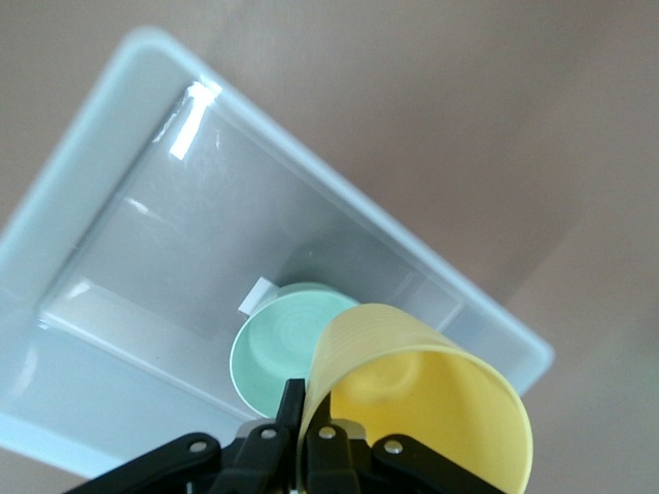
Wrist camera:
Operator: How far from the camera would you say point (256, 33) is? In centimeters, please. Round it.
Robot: I'd estimate 27 cm.
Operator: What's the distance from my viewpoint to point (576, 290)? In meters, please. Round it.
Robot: Point (576, 290) sits about 0.39 m away.
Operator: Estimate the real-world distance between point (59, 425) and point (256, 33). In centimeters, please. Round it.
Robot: 29 cm
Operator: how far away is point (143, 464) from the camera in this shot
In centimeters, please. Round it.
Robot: Roughly 10 cm.
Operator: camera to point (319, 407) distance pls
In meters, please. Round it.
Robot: Close to 0.14 m.
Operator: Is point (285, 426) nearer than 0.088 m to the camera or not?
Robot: Nope
